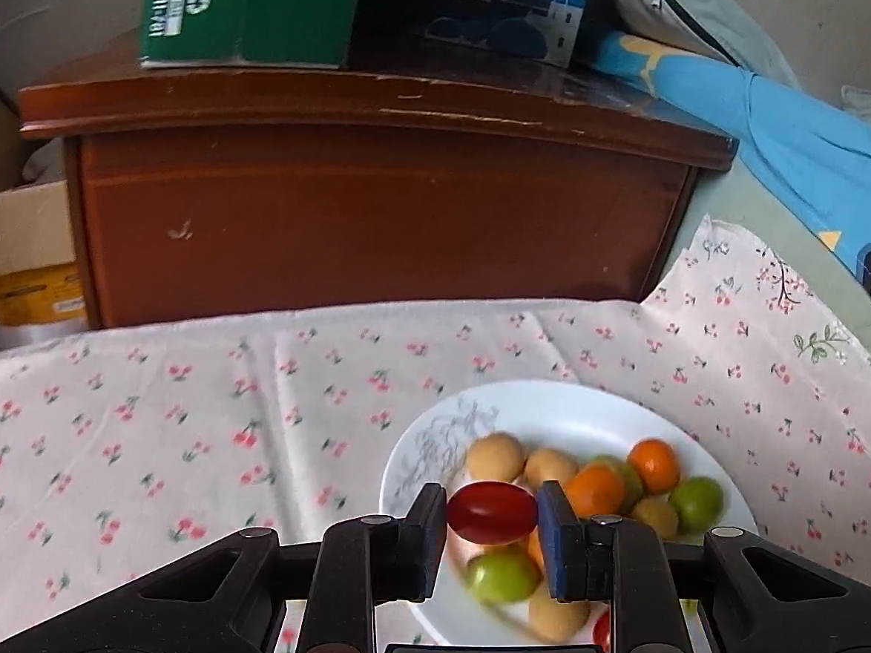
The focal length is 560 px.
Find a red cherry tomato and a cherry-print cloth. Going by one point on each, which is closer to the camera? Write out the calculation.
Red cherry tomato: at (489, 514), depth ≈ 14.3 cm
Cherry-print cloth: at (60, 470), depth ≈ 21.9 cm
Depths: 14.3 < 21.9
Answer: red cherry tomato
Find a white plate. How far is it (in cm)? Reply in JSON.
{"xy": [588, 424], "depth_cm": 33.5}
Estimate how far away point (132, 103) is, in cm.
21.5
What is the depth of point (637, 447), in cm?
29.6
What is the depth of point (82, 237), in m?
0.262
